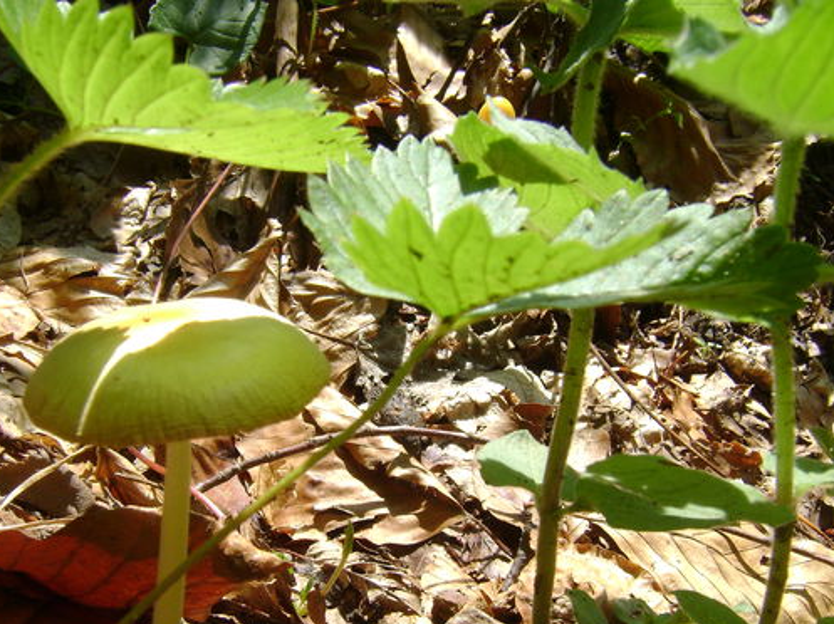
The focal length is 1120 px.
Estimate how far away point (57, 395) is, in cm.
17.5
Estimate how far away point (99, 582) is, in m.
0.218
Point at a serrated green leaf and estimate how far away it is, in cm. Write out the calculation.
Location: (442, 235)
Endpoints: (307, 212), (663, 235)
Apparent span = sqrt((663 - 307)^2 + (235 - 212)^2) = 357 px
Physical span ≈ 4.7 cm
Depth = focal length * physical span / apparent span = 1120 * 4.7 / 357 = 14.7 cm
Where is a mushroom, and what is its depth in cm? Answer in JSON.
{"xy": [170, 410], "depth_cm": 17.1}
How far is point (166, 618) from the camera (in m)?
0.199
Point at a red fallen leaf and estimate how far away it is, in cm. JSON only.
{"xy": [114, 559], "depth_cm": 21.6}
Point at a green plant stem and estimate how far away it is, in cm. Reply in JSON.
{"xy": [554, 517], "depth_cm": 19.0}
